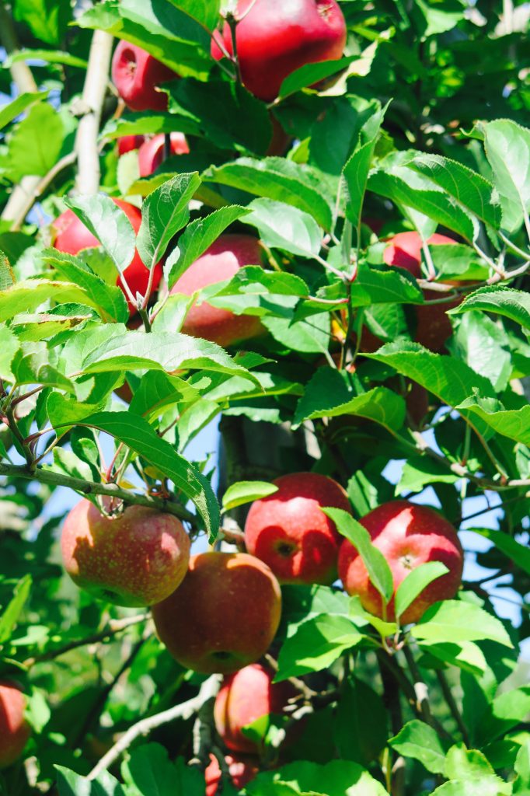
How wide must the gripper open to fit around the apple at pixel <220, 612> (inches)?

3 inches

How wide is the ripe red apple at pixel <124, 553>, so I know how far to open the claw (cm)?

7 centimeters

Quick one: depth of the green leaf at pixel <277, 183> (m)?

0.77 meters

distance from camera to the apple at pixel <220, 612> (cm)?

79 centimeters

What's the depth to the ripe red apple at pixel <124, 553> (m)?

0.73 meters

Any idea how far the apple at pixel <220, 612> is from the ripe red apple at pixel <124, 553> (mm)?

95 millimeters

